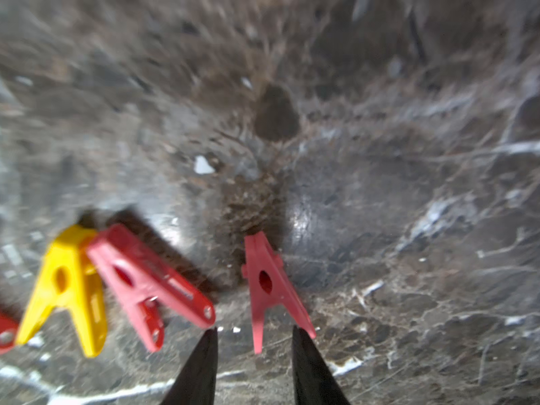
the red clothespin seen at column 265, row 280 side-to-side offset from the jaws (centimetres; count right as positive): 0.5
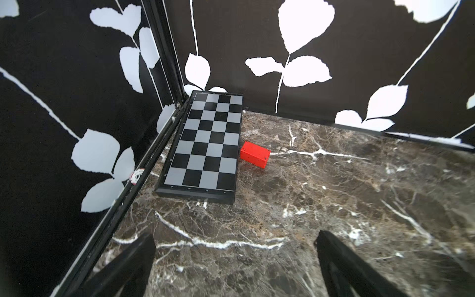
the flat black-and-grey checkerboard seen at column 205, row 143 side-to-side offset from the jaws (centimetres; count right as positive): -6.0
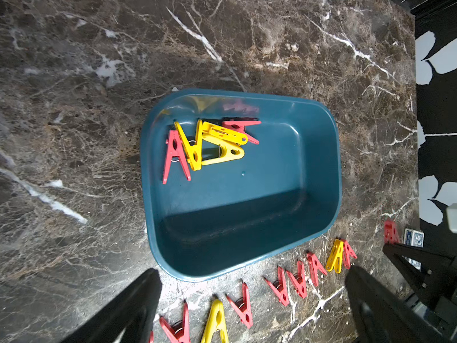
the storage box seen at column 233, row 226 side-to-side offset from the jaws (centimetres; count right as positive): -2.3
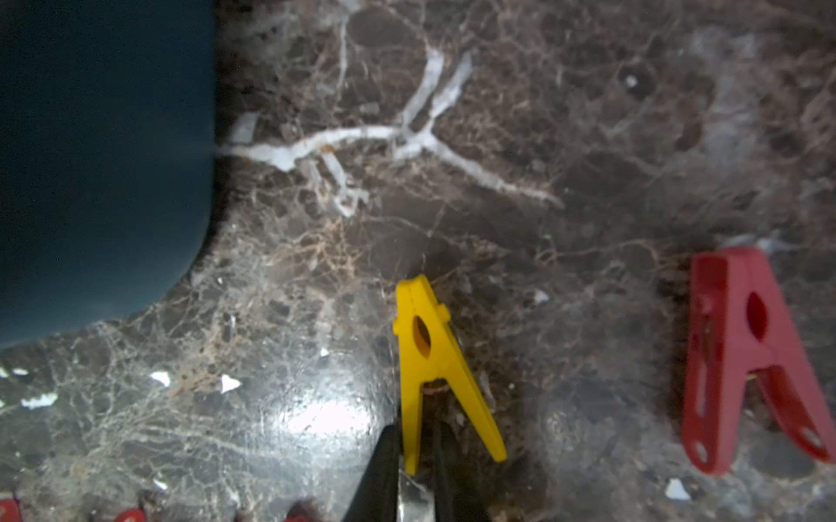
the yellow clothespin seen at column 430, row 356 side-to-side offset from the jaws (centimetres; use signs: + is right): 0.4
